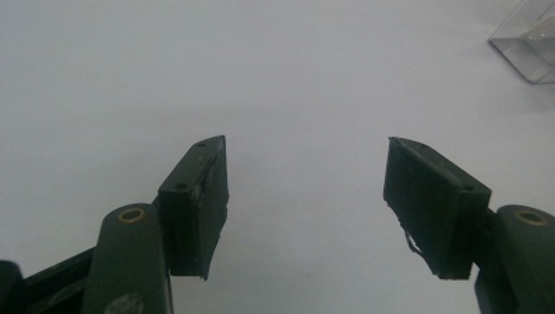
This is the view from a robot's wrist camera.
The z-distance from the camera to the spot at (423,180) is 81 millimetres.
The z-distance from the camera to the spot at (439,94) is 218 millimetres.
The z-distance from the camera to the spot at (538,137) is 212 millimetres.
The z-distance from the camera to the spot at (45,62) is 168 millimetres.
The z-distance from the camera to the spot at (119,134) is 152 millimetres.
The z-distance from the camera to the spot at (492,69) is 250 millimetres.
